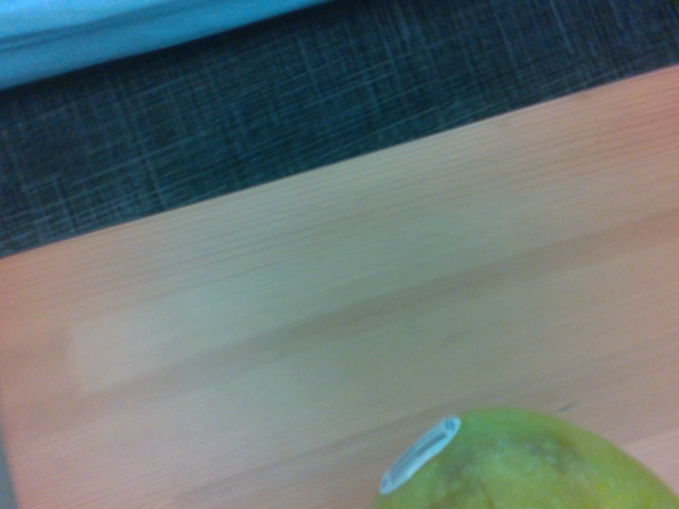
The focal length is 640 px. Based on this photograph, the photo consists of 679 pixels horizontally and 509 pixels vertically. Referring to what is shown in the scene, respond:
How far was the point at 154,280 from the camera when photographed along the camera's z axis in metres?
0.276

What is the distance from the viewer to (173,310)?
27.7cm

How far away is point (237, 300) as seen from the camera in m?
0.277

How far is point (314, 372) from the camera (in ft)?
0.902

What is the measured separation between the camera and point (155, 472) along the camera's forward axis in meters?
0.279

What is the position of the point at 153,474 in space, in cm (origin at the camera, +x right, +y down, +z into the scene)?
(-8.1, 9.7, 27.9)

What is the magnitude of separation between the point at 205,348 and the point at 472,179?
0.138 m

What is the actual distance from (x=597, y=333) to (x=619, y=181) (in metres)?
0.068

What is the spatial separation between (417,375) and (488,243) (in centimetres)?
6.6

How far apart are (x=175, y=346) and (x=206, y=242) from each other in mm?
47

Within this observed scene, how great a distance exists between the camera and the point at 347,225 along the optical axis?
0.933 feet

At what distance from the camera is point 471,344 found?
0.278m

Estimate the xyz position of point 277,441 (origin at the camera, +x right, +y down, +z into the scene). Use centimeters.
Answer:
(-2.7, 8.2, 27.5)

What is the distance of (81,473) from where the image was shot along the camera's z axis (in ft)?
0.914

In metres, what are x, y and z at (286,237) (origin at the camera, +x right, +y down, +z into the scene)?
(-0.024, -0.005, 0.284)

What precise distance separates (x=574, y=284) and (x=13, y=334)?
0.794 feet

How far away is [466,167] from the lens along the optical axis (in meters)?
0.287

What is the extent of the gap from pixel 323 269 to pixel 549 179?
4.27 inches
